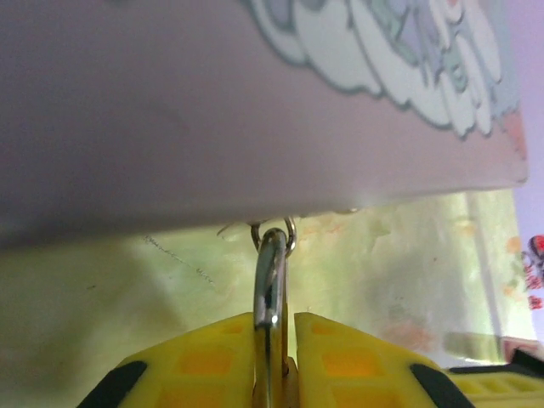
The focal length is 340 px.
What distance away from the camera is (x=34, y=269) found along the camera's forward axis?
0.236 feet

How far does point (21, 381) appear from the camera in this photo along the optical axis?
6.8cm

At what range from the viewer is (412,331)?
0.197 m

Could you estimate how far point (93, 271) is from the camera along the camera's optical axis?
8.0 centimetres

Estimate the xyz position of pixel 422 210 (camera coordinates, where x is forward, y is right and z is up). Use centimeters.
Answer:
(23.2, 10.5, -0.5)

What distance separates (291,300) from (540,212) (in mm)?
571

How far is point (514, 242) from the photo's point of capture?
0.452 meters

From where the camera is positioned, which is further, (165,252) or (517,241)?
(517,241)

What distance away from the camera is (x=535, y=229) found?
1.719ft

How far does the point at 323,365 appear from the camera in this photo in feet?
0.209

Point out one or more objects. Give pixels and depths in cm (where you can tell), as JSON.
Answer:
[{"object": "thin silver shackle", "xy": [271, 280], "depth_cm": 7.4}, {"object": "small ring", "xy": [286, 235]}]

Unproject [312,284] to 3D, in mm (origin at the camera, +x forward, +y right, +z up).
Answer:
(138, 17, -33)

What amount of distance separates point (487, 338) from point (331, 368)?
31.6 cm

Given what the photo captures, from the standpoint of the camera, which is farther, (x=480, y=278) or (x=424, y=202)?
(x=480, y=278)

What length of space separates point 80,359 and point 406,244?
183 mm

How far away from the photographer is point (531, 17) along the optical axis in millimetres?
534

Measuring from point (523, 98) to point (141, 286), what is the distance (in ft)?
2.173

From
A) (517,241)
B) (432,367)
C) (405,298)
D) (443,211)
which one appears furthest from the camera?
(517,241)
